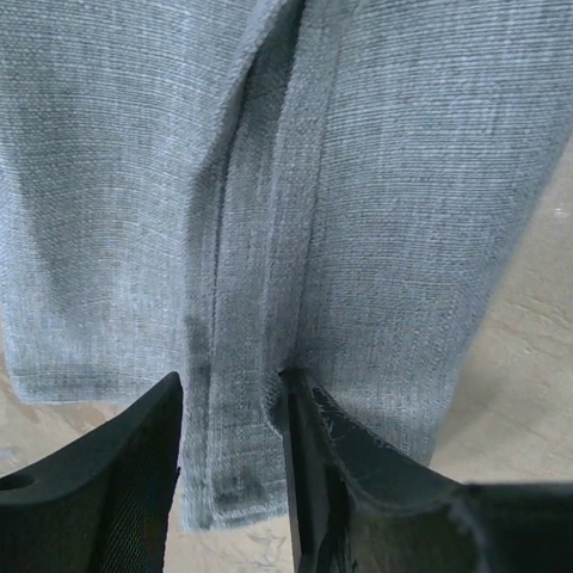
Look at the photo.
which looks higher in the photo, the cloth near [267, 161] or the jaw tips the cloth near [267, 161]
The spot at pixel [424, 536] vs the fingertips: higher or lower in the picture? lower
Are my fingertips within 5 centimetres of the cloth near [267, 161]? no
